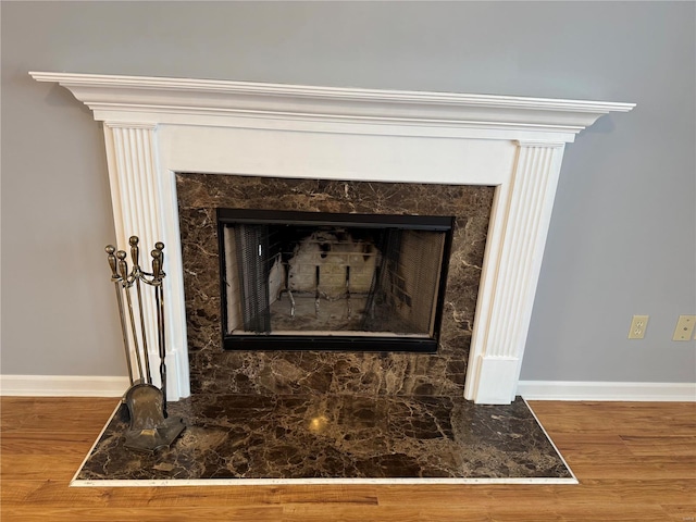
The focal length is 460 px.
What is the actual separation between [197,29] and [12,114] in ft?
2.44

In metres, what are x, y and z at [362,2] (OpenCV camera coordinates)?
(0.05, -0.88, 1.55)

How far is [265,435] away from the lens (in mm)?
1805

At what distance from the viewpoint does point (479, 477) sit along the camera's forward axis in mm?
1677

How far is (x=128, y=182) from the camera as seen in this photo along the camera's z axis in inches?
65.6

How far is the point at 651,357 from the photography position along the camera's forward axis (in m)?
2.14

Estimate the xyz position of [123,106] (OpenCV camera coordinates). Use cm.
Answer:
(-77, -53, 156)

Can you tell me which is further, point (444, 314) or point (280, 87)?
point (444, 314)

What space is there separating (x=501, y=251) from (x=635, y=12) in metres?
0.96

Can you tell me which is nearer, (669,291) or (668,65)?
(668,65)

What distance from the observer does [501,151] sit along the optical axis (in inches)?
67.5

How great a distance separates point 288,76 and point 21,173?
3.50 feet

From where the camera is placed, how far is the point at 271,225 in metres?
1.94

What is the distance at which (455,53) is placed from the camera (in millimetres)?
1618

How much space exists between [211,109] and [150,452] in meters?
1.28

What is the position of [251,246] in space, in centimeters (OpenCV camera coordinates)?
(-41, -6, 194)

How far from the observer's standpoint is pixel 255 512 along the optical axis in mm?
1500

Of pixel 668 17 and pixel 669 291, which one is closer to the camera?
pixel 668 17

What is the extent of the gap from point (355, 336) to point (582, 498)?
1039 mm

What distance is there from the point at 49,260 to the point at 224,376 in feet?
2.79

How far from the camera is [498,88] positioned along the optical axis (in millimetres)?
1666
